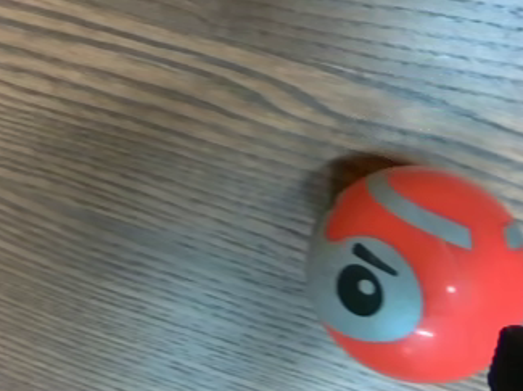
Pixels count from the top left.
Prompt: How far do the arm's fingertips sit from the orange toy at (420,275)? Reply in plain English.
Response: The gap from the gripper tips to the orange toy at (420,275) is around 50 mm.

